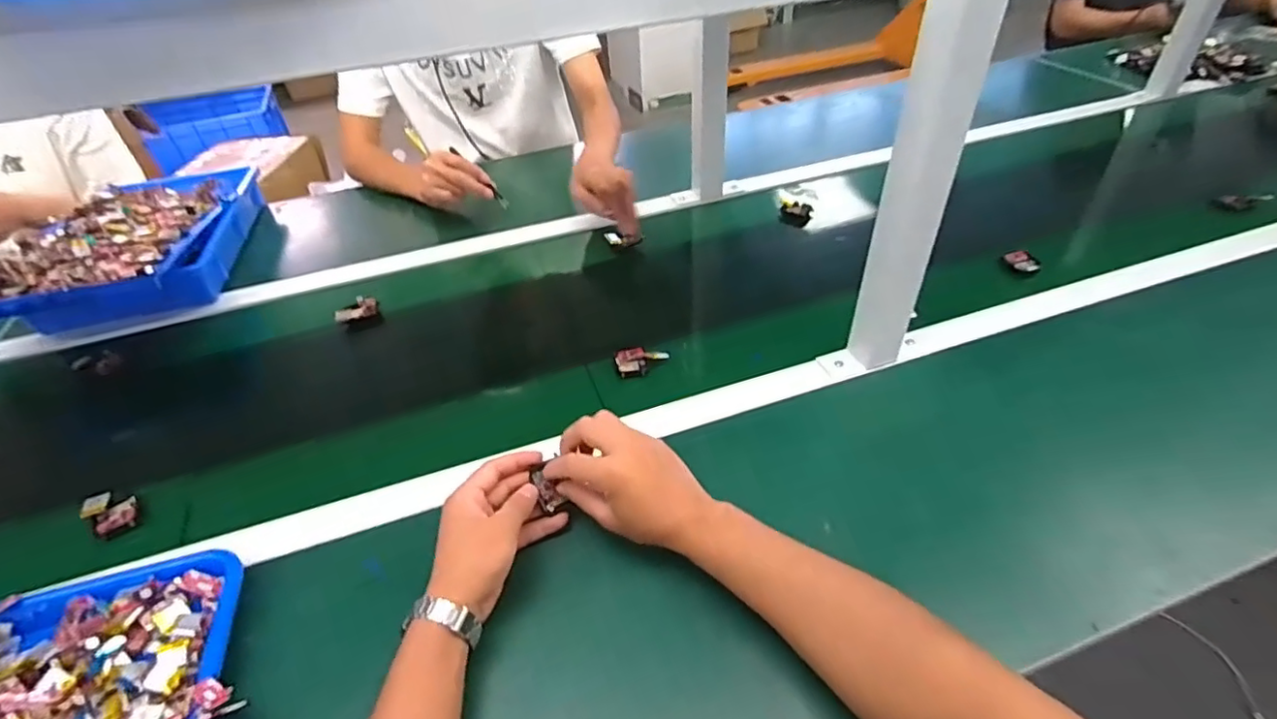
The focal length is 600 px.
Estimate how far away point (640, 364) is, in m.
0.682
